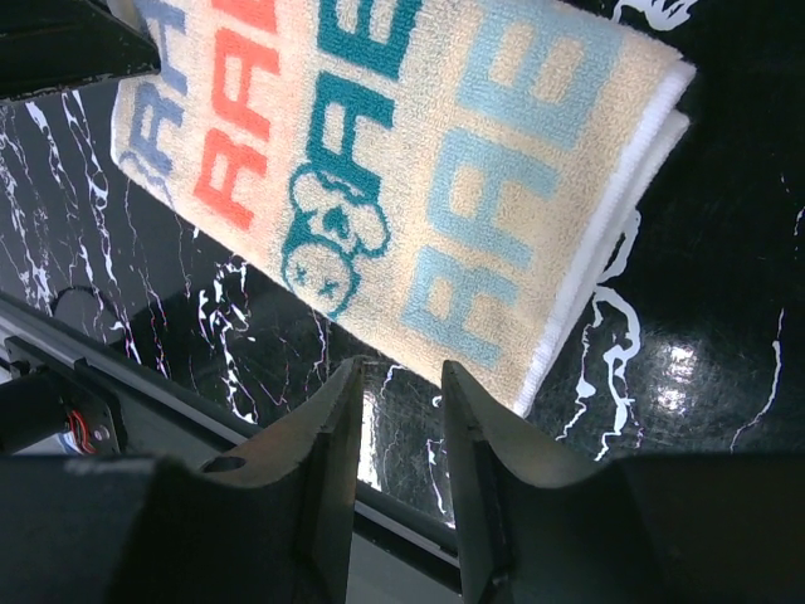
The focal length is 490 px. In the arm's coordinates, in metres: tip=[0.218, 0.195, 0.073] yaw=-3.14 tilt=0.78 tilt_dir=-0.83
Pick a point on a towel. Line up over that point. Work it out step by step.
Towel: pixel (432, 166)
Where the gripper would land: (474, 323)
Offset right in the picture ≈ -0.019 m
Offset up in the picture ≈ 0.057 m
Picture right, in the arm's axes = (cos(yaw), sin(yaw)) = (cos(-3.14), sin(-3.14)) = (-1.000, -0.002)
Picture up, in the arm's axes = (-sin(yaw), cos(yaw)) = (0.002, -1.000)
Move = offset right * picture right + offset up * picture up = -0.019 * (-1.000, -0.002) + 0.057 * (0.002, -1.000) = (0.019, -0.057) m
New position = tip + move = (0.218, 0.195) + (0.019, -0.057) = (0.237, 0.138) m
Distance to move = sqrt(0.019^2 + (-0.057)^2) = 0.060 m
Lined up already (within 0.02 m)? 0.060 >= 0.02, so no
